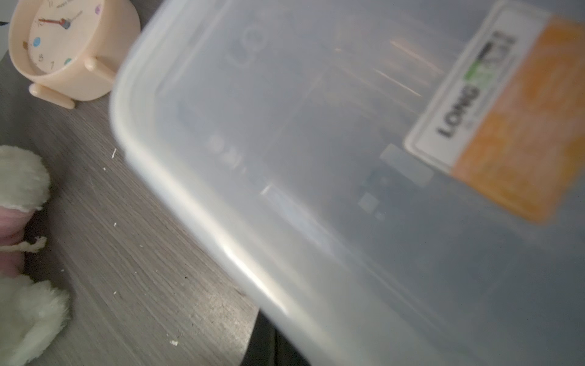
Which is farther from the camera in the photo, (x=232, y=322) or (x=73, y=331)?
(x=73, y=331)

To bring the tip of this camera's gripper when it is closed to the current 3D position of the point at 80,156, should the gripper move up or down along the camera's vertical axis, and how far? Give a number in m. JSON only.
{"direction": "up", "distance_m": 0.079}

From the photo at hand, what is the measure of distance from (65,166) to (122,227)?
0.102 m

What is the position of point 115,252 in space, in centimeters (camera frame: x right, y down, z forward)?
(-15.7, 5.9, 19.3)

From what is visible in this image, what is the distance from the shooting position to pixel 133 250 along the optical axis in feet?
0.620

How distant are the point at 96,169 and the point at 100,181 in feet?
0.046

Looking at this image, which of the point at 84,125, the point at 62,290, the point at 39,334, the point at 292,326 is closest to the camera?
the point at 292,326

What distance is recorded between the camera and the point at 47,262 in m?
0.209

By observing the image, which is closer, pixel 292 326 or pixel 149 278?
pixel 292 326

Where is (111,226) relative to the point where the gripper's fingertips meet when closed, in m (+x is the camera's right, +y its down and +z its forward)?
(-0.165, -0.013, 0.102)

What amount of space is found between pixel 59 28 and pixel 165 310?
0.267 m

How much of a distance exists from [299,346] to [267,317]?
97mm

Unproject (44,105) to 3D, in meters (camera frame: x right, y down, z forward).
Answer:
(-0.280, -0.088, 0.240)

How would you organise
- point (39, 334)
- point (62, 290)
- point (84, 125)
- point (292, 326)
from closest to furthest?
point (292, 326) < point (39, 334) < point (62, 290) < point (84, 125)

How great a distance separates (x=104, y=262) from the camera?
19.4 cm

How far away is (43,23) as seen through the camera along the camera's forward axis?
0.203 m

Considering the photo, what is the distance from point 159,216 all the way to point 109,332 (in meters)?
0.106

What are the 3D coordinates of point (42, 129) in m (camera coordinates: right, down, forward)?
(-0.276, -0.060, 0.236)

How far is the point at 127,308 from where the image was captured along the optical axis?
0.183 m

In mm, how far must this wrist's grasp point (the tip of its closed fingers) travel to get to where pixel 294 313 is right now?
71

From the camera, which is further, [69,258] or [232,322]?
[69,258]

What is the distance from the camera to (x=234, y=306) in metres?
0.162

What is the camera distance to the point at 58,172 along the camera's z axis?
222mm

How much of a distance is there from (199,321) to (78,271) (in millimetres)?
138

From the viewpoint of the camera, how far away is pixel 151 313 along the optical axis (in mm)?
177

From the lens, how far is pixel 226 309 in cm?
16.3
